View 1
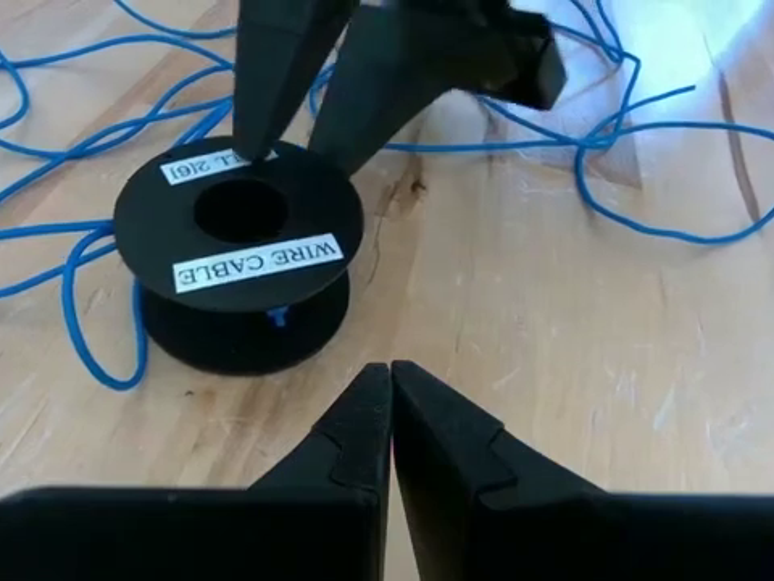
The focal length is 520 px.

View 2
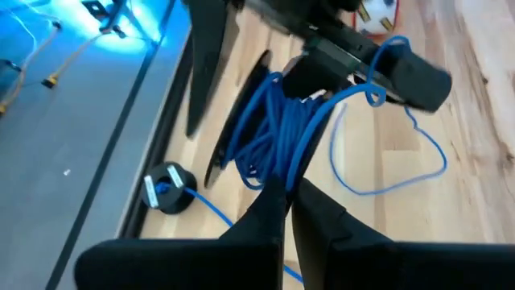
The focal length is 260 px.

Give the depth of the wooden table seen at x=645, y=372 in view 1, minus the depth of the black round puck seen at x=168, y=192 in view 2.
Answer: -7.2 in
